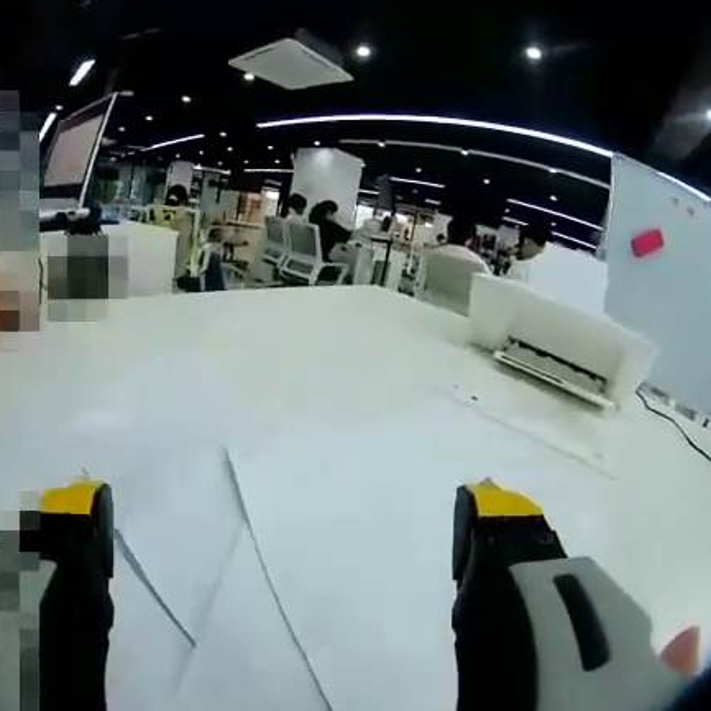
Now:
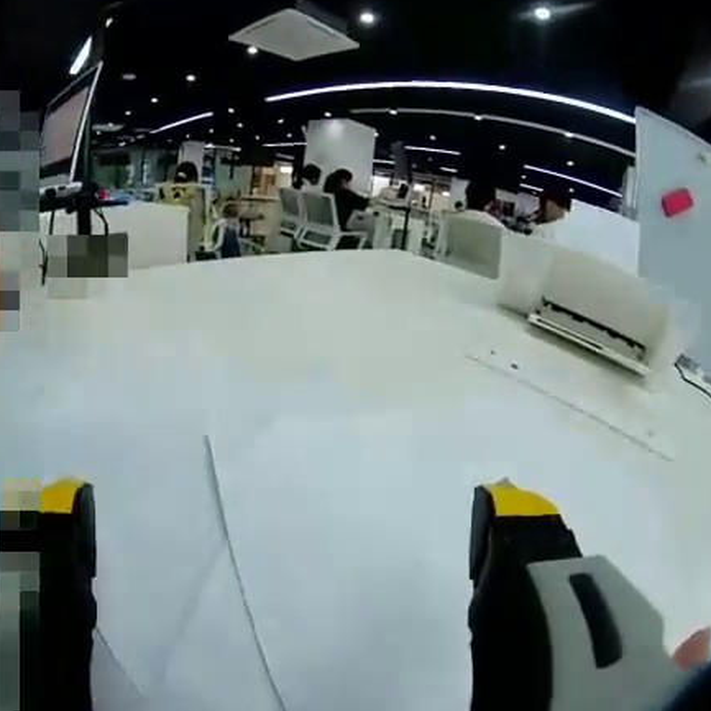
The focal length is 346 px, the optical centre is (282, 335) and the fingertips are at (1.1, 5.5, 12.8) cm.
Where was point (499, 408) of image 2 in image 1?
[460, 433]
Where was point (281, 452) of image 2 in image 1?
[282, 461]
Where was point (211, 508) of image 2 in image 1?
[228, 508]
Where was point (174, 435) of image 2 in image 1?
[186, 445]
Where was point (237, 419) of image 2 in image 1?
[240, 434]
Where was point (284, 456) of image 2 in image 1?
[284, 464]
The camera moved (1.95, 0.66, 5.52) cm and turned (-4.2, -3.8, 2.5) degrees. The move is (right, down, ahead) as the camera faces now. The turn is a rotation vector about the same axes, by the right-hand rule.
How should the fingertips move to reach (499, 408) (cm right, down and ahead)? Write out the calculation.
Match in image 1: (460, 433)
Lens distortion: too large to triangulate
Estimated depth: about 24.4 cm
Right of the camera: about 18.2 cm
Down from the camera: about 6.1 cm
From the fingertips = (right, down, depth) - fingertips = (18.2, 6.1, 24.4) - (1.1, 5.5, 12.8) = (17.1, 0.6, 11.6) cm
Between the fingers? no
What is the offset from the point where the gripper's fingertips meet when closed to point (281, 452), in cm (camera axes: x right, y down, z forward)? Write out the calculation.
Match in image 1: (282, 461)
Lens distortion: small
With the camera's turn undone = (282, 461) rotated by (4.2, 3.8, -2.5) degrees = (310, 433)
Shift in x = 310 - 281 = 29 px
Pixels from centre = 310 - 282 = 28 px
Depth = (focal length * move right - pixels from centre * move ahead) / shift = (346 * 1.95 - 28 * 5.52) / 29 = (674.7 - 154.56) / 29 = 520.14 / 29 = 17.9 cm
Right of the camera: about -0.1 cm
Down from the camera: about 6.3 cm
From the fingertips = (right, down, depth) - fingertips = (-0.1, 6.3, 17.9) - (1.1, 5.5, 12.8) = (-1.2, 0.8, 5.1) cm
Between the fingers? no
